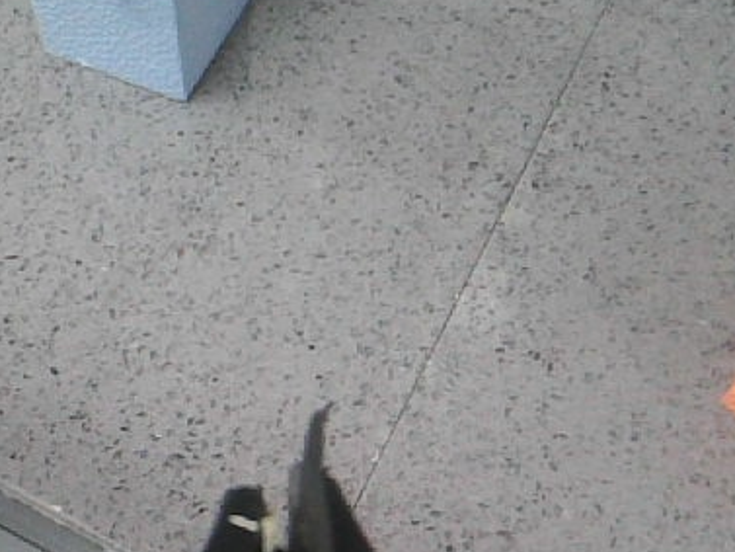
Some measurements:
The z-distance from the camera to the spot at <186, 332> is 303 millimeters.
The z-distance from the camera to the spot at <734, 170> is 357 millimeters.
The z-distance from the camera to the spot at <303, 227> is 327 millimeters.
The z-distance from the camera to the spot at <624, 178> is 351 millimeters.
